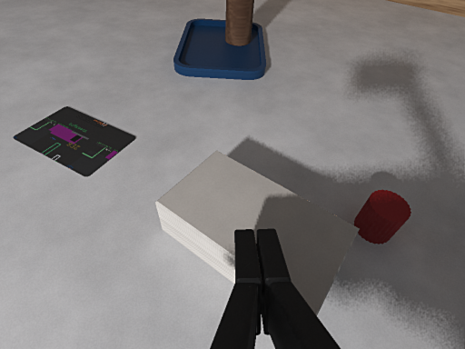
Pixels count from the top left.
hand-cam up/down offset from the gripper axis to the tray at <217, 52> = Up by 4 inches.
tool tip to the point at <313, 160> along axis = 4 inches.
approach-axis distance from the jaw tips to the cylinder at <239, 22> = 11 inches.
